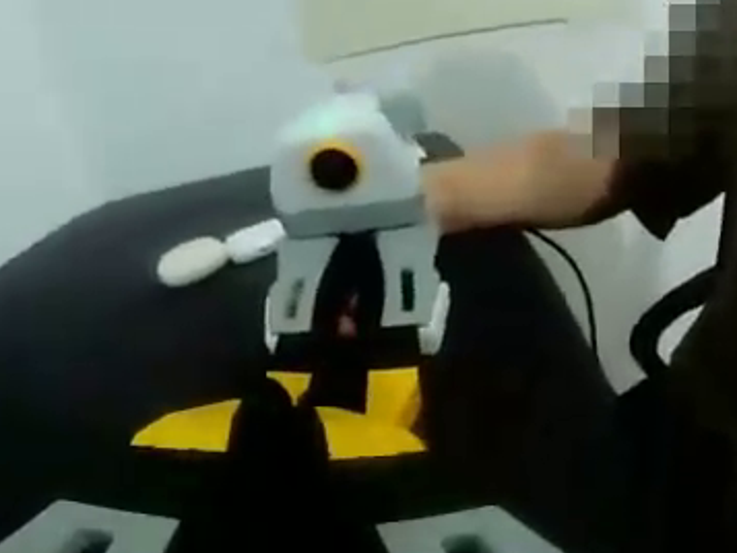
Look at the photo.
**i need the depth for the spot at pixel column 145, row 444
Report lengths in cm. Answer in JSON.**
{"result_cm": 8.3}

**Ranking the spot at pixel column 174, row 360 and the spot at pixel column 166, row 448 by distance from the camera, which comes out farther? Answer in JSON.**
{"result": "spot at pixel column 174, row 360"}

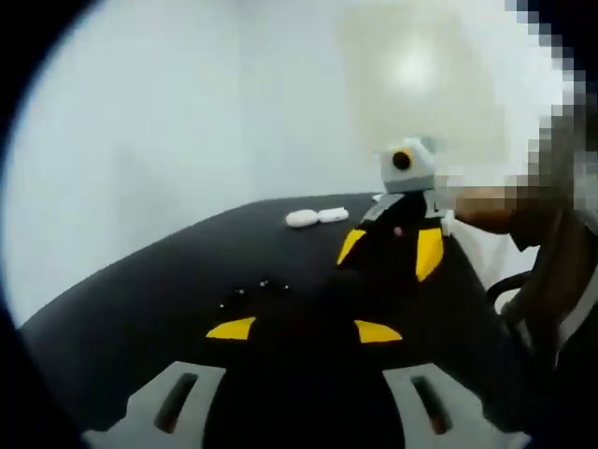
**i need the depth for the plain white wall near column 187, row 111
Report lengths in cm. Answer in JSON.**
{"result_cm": 51.2}

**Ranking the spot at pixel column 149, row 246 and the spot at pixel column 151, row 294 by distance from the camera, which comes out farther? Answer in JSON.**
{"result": "spot at pixel column 149, row 246"}

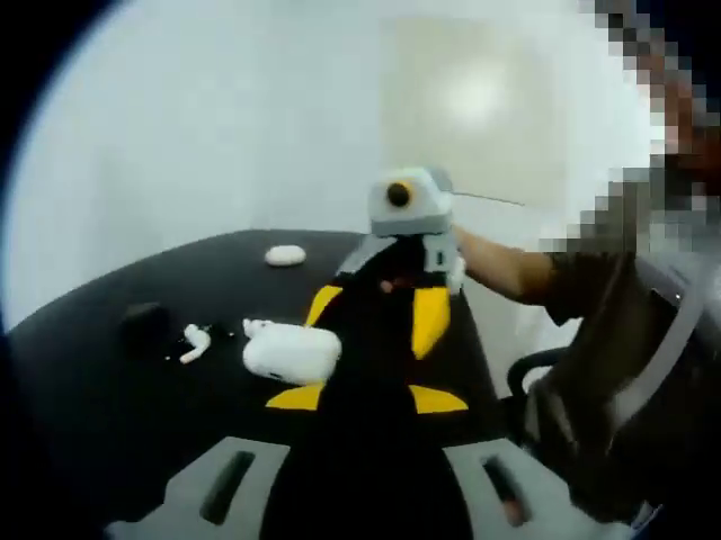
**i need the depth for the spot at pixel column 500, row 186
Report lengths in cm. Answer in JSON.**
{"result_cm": 61.2}

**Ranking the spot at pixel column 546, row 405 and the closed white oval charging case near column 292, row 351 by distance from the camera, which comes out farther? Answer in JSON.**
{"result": "spot at pixel column 546, row 405"}

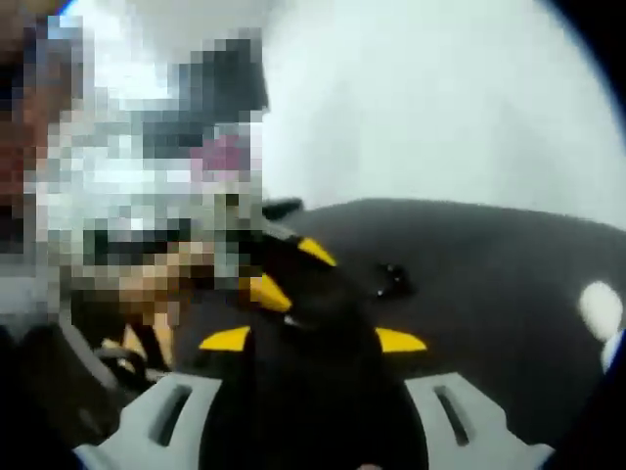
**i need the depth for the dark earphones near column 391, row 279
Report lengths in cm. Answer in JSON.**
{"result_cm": 19.5}

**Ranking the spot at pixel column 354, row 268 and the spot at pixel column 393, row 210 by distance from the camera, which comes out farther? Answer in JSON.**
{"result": "spot at pixel column 393, row 210"}

